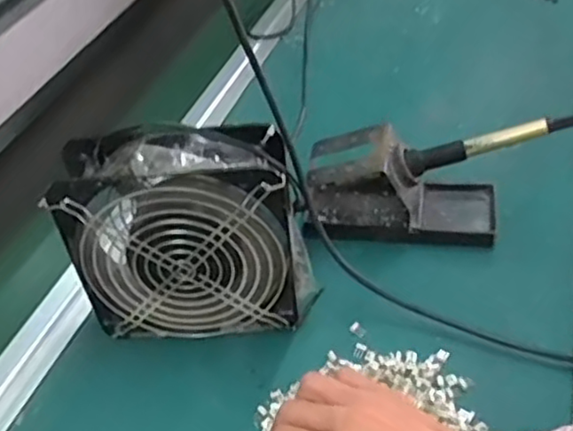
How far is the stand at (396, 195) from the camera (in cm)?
54.8
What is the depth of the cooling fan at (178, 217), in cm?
46.0
